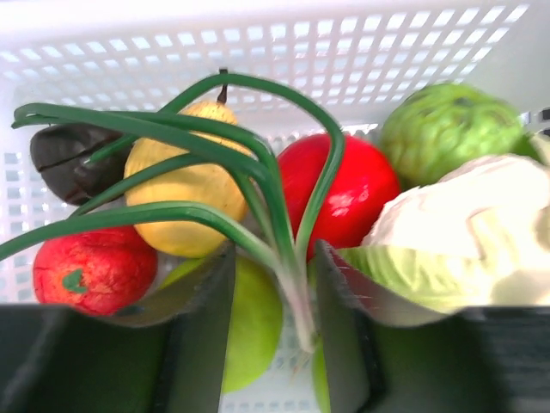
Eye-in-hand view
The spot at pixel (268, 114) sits 217 mm from the camera.
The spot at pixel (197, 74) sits 174 mm from the camera.
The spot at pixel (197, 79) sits 178 mm from the camera.
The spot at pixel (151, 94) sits 189 mm from the camera.
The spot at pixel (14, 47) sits 146 mm from the camera.
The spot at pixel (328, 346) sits 101 mm from the camera.
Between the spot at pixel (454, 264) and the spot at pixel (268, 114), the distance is 145 mm.
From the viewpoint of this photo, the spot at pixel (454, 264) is 117 mm away.
